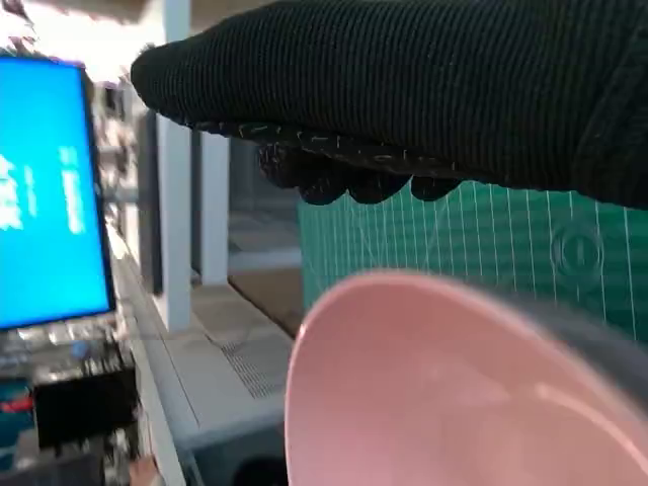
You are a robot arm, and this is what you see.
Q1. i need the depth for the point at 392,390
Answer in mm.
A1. 154 mm

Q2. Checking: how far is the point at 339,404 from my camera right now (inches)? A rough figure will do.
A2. 6 in

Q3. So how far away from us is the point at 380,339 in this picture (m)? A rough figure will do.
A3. 0.14 m

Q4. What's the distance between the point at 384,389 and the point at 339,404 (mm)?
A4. 19 mm

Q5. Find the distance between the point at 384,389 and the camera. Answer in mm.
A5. 155 mm

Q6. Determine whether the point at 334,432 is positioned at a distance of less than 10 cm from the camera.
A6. no

